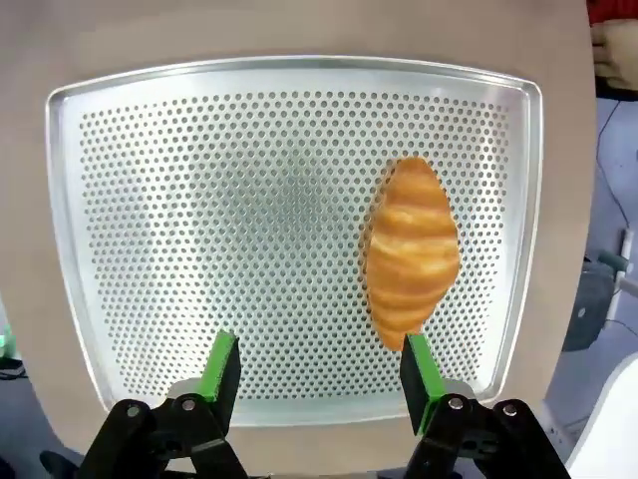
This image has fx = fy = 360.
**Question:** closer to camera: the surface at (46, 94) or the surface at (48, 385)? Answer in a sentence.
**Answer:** The closer one is the surface at (46, 94).

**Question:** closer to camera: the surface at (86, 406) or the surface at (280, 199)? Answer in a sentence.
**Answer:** The closer one is the surface at (280, 199).

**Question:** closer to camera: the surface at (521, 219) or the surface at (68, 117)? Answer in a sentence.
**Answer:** The closer one is the surface at (68, 117).

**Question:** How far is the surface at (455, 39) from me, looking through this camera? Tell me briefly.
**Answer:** Depth: 0.238 m.

